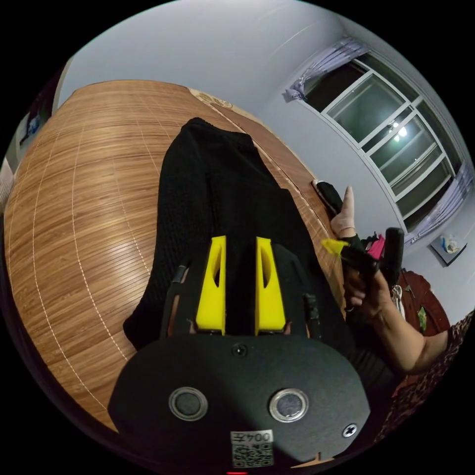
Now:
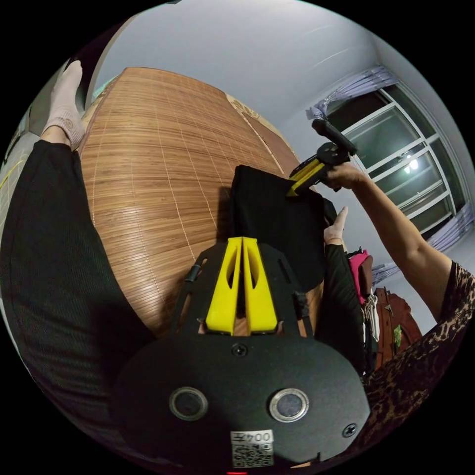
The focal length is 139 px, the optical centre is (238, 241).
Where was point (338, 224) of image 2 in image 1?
[346, 210]
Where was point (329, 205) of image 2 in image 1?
[331, 188]
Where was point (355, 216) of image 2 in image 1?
[357, 196]
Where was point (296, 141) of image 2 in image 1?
[278, 128]
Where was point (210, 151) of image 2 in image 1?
[155, 150]
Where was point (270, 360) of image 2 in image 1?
on the gripper
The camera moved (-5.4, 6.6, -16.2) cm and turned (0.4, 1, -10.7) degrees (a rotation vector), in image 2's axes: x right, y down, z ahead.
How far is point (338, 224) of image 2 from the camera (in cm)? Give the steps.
In image 1: (346, 210)
Lens distortion: too large to triangulate
Depth by eye ≈ 81.9 cm
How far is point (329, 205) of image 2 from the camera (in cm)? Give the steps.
In image 1: (331, 188)
Lens distortion: too large to triangulate
Depth by eye ≈ 100.2 cm
